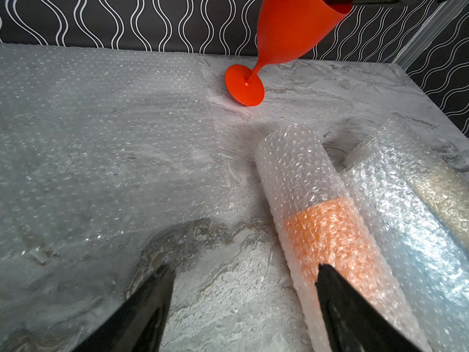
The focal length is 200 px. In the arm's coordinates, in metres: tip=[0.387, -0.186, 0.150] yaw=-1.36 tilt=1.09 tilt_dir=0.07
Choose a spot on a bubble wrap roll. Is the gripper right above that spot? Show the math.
Bubble wrap roll: pixel (434, 180)
Going straight down, the gripper lands at: (215, 297)
Gap right in the picture ≈ 0.259 m
Gap up in the picture ≈ 0.116 m
Picture right, in the arm's axes = (cos(yaw), sin(yaw)) = (cos(-1.36), sin(-1.36)) = (0.209, -0.978)
Picture up, in the arm's axes = (-sin(yaw), cos(yaw)) = (0.978, 0.209)
Move = gap right * picture right + gap up * picture up = 0.259 * (0.209, -0.978) + 0.116 * (0.978, 0.209) = (0.168, -0.229) m
Goal = tip + move = (0.387, -0.186) + (0.168, -0.229) = (0.555, -0.415) m
Length of the move = sqrt(0.168^2 + (-0.229)^2) = 0.284 m
Lined up (within 0.02 m)? 0.284 >= 0.02, so no
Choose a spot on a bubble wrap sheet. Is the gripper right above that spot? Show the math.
Bubble wrap sheet: pixel (322, 231)
Going straight down, the gripper lands at: (215, 297)
Gap right in the picture ≈ 0.086 m
Gap up in the picture ≈ 0.045 m
Picture right, in the arm's axes = (cos(yaw), sin(yaw)) = (cos(-1.36), sin(-1.36)) = (0.209, -0.978)
Picture up, in the arm's axes = (-sin(yaw), cos(yaw)) = (0.978, 0.209)
Move = gap right * picture right + gap up * picture up = 0.086 * (0.209, -0.978) + 0.045 * (0.978, 0.209) = (0.062, -0.075) m
Goal = tip + move = (0.387, -0.186) + (0.062, -0.075) = (0.449, -0.261) m
Length of the move = sqrt(0.062^2 + (-0.075)^2) = 0.097 m
Lined up (within 0.02 m)? 0.097 >= 0.02, so no
